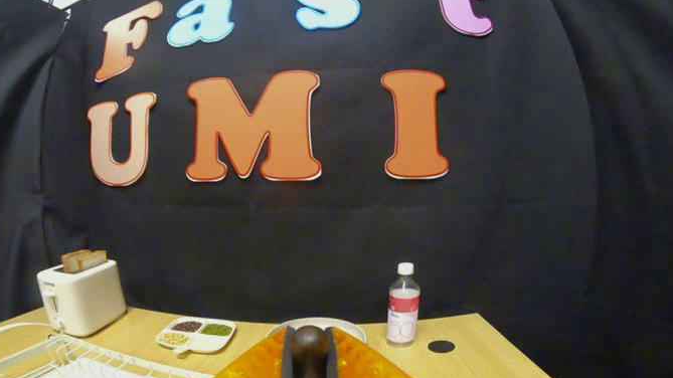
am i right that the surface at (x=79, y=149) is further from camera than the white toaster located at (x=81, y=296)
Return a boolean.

True

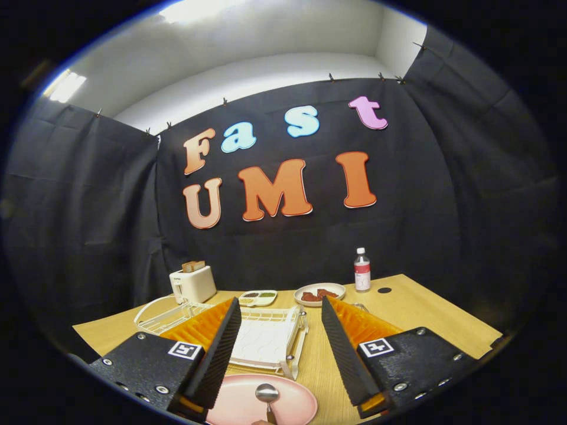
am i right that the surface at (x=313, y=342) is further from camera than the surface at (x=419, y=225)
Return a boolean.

False

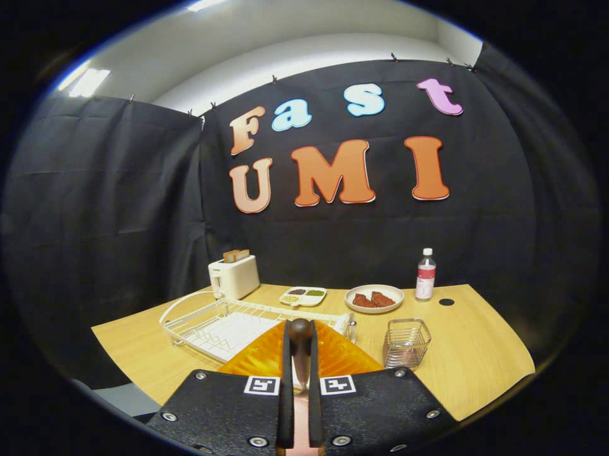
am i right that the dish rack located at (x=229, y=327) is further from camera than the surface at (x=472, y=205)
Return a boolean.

False

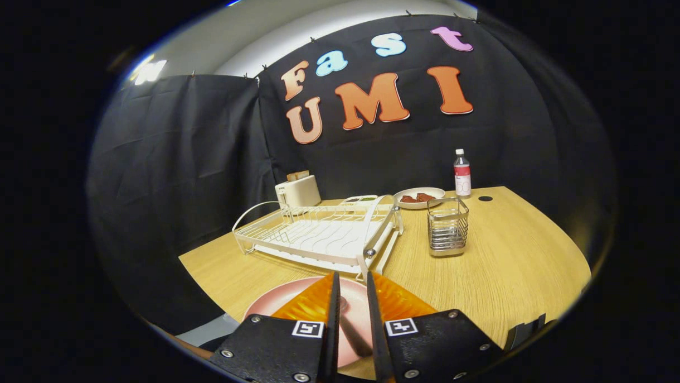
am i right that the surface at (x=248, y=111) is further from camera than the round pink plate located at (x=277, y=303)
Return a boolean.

True

